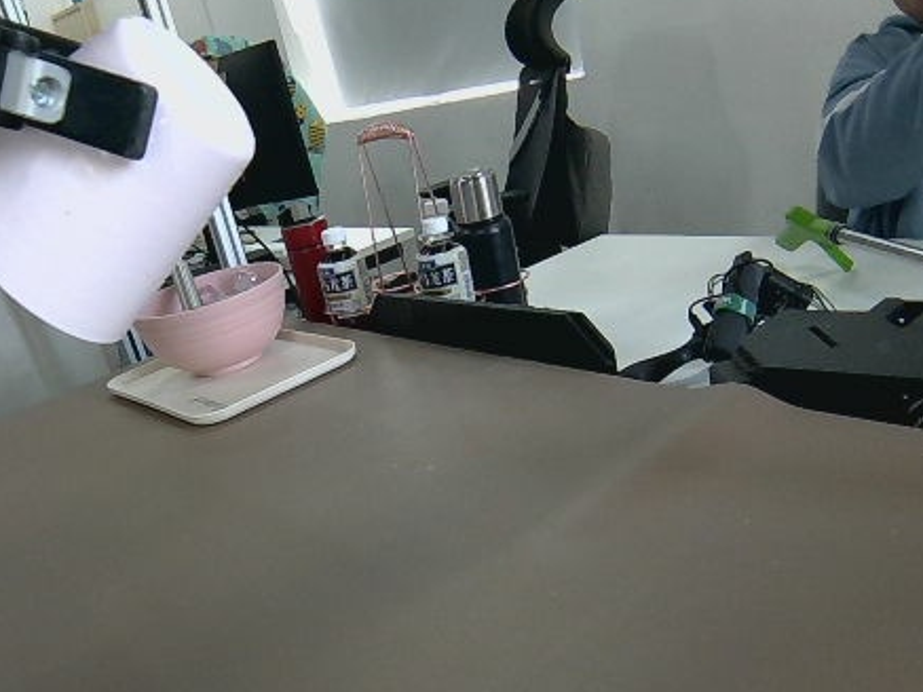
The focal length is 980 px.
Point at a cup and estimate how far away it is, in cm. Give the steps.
Pixel: (74, 226)
Opposite edges: (0, 284), (212, 72)
Size in the image = sqrt((212 - 0)**2 + (284 - 72)**2) = 300 px
Physical size ~ 10.8 cm
Depth = focal length * physical size / size in the image = 980 * 10.8 / 300 = 35.3 cm
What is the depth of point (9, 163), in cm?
33.6
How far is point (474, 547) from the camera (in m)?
0.660
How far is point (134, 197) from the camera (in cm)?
34.3
